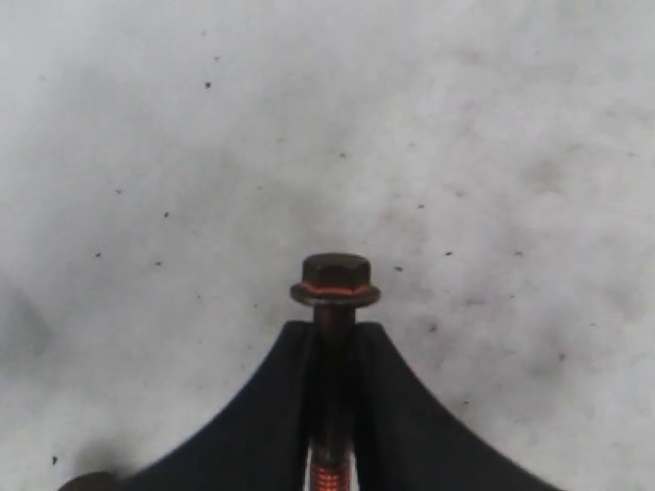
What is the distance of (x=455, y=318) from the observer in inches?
5.75

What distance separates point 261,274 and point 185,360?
31 mm

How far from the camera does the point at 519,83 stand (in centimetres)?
14.5

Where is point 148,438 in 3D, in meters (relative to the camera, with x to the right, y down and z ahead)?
(-0.048, 0.058, 0.138)

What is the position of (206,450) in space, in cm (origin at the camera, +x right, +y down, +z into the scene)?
(-1.6, 3.0, 6.7)

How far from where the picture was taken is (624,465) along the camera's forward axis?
0.152 metres

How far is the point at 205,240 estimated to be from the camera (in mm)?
138

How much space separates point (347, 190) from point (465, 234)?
36 millimetres

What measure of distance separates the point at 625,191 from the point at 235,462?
0.451 ft

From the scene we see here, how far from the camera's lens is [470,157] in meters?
0.145

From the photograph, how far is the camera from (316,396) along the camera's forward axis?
110 millimetres

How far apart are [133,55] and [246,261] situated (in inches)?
2.44

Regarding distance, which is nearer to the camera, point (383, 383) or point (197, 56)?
point (383, 383)

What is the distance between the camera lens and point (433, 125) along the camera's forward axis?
143 mm

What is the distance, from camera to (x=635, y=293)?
152 mm

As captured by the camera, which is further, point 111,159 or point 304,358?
point 111,159

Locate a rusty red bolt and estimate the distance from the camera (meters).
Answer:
(335,281), 0.110 meters
